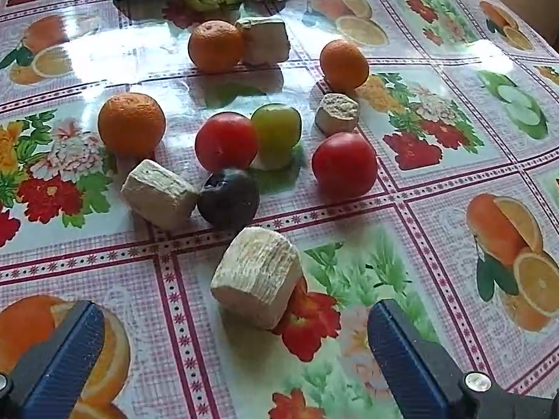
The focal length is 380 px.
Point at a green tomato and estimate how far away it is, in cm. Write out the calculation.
Position in the image: (277, 128)
Endpoints: (274, 103), (279, 151)
Apparent size = sqrt((279 - 274)**2 + (151 - 103)**2) = 48 px
True size ~ 2.5 cm
Depth = focal length * true size / apparent size = 380 * 2.5 / 48 = 19.8 cm
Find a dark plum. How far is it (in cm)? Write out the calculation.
Position in the image: (228, 198)
Endpoints: (205, 221), (254, 179)
Apparent size = sqrt((254 - 205)**2 + (221 - 179)**2) = 65 px
True size ~ 2.8 cm
Depth = focal length * true size / apparent size = 380 * 2.8 / 65 = 16.4 cm
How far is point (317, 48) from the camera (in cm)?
27.0
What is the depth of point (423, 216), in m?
0.186
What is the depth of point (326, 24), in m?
0.293
